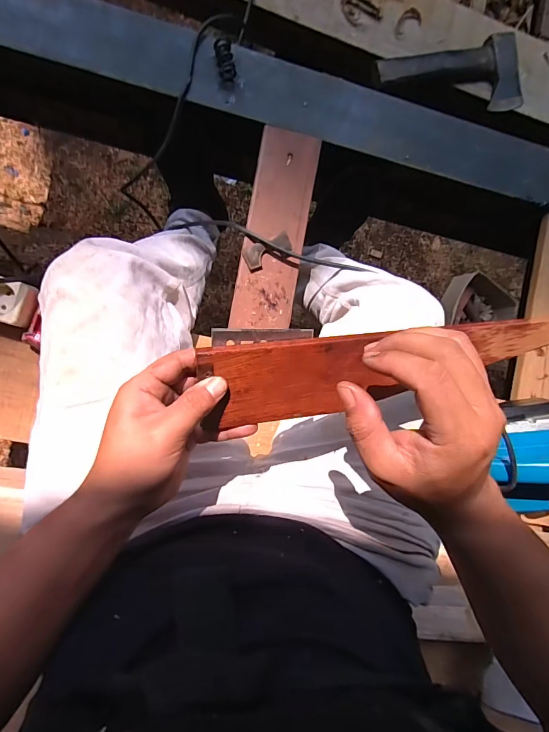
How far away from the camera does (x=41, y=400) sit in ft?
1.282

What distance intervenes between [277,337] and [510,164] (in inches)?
24.04

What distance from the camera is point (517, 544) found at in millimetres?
253

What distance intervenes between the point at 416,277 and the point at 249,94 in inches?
49.34

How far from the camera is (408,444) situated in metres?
0.228

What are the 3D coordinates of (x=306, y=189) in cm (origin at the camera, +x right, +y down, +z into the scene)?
(4.9, -27.0, 57.8)

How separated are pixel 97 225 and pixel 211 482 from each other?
54.41 inches

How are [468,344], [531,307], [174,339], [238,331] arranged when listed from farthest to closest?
[531,307], [174,339], [238,331], [468,344]

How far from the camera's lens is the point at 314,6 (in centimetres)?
62.6

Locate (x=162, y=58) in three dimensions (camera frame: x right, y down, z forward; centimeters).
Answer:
(-16.0, -44.1, 54.2)

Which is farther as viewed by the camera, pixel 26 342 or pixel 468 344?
pixel 26 342

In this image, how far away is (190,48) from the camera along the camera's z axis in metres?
0.545

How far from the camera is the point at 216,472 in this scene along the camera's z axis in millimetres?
388

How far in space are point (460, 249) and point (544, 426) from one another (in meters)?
1.387

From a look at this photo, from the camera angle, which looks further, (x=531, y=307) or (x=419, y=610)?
(x=531, y=307)

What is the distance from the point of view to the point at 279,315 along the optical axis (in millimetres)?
575

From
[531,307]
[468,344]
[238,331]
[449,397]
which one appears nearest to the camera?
[449,397]

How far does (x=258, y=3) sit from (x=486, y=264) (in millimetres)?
1458

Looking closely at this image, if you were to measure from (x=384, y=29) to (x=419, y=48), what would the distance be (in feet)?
0.229

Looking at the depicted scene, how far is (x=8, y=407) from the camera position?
505 mm

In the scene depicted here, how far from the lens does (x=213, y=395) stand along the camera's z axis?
0.908ft

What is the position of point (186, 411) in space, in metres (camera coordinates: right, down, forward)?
(-0.061, 0.031, 0.263)

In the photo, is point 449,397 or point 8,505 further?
point 8,505
